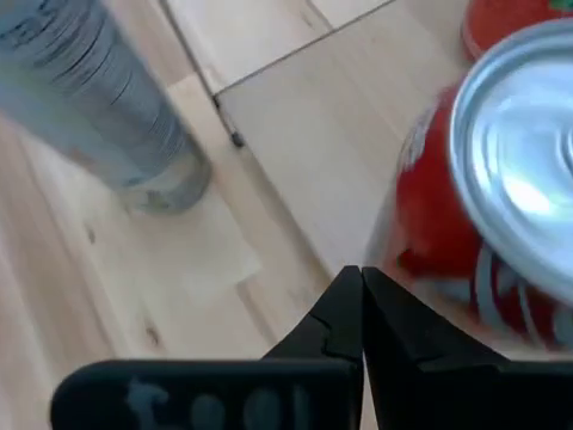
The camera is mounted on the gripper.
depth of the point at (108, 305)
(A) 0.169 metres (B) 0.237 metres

(B) 0.237 metres

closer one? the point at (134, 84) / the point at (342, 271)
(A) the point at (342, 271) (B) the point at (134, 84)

(A) the point at (342, 271)

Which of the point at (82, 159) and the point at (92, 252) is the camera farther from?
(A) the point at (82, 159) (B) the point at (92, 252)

(B) the point at (92, 252)

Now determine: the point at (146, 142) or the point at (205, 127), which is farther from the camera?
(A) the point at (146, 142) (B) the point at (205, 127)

(B) the point at (205, 127)

